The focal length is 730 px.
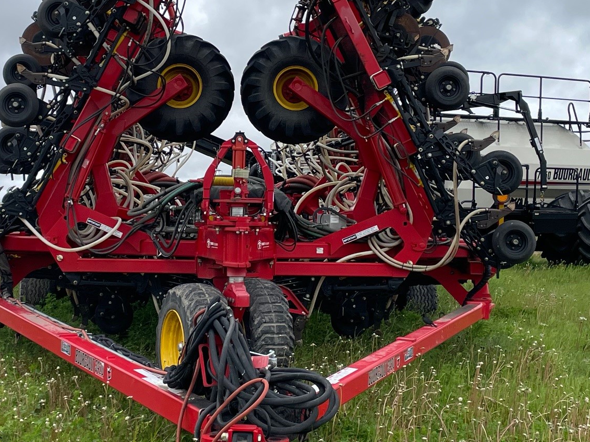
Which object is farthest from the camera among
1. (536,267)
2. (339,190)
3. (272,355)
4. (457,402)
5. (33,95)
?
(536,267)

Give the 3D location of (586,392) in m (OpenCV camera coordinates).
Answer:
(1.95, 1.14, 5.11)

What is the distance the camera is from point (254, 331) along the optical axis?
435cm

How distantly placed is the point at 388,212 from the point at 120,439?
3016mm

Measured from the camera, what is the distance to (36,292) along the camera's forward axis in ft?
26.9

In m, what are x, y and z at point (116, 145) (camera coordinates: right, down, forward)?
(-1.77, -0.75, 7.06)

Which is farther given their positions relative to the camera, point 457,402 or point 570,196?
point 570,196

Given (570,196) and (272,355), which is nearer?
(272,355)

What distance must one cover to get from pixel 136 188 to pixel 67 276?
129cm

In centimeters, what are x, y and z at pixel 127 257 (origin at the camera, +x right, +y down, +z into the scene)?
(-138, 29, 594)

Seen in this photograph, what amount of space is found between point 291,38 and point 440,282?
8.22 ft

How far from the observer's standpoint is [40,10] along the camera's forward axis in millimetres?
5585

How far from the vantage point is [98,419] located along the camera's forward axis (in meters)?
4.26

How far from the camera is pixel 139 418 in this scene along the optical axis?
165 inches

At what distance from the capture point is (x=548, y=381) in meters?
5.32

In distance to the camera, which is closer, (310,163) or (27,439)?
(27,439)

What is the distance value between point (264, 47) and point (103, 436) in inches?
141

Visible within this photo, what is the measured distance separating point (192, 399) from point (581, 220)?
10.2 m

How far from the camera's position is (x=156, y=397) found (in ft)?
11.6

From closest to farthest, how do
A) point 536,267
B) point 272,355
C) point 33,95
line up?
point 272,355
point 33,95
point 536,267

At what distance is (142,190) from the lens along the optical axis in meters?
7.19

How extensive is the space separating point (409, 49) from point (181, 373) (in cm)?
393

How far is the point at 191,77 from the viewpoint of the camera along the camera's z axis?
20.4ft
